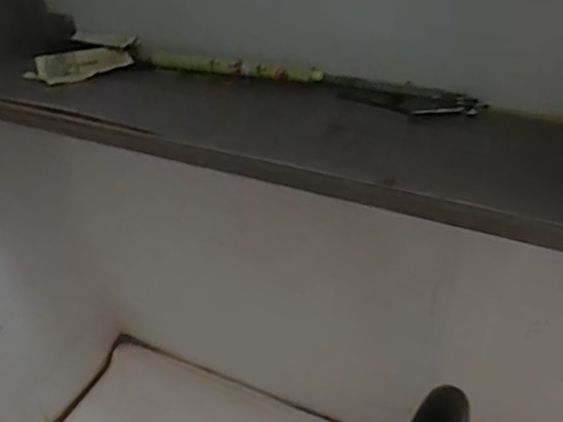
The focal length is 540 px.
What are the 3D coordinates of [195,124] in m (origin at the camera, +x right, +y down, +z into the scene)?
(-0.052, -0.052, 0.329)

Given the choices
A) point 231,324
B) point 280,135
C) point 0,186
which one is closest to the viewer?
point 280,135

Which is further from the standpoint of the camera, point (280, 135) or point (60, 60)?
point (60, 60)

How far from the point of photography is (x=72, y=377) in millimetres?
619

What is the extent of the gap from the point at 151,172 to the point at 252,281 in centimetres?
21.9

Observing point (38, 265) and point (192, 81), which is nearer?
point (192, 81)

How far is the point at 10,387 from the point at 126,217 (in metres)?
0.213

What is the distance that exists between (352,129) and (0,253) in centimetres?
36.8

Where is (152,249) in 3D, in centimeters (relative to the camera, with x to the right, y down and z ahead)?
(-16.1, 4.8, 67.9)

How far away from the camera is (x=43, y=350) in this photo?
0.581m

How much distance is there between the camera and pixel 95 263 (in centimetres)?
61.9

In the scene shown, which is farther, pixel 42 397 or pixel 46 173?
pixel 42 397

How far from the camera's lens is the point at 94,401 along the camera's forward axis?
0.626 metres

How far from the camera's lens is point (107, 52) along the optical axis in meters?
0.402

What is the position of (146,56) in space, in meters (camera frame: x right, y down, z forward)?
(-0.098, -0.112, 0.394)

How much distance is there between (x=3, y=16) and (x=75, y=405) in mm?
428

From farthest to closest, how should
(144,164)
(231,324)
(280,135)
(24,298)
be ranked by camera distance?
(231,324), (144,164), (24,298), (280,135)

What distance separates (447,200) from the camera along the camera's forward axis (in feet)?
0.831

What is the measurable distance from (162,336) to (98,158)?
0.262 meters

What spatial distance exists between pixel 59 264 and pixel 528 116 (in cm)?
47.4

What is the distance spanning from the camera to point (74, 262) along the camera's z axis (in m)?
0.595

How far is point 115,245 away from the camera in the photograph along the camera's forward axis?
0.635 m

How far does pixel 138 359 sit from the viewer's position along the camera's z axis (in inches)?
25.82
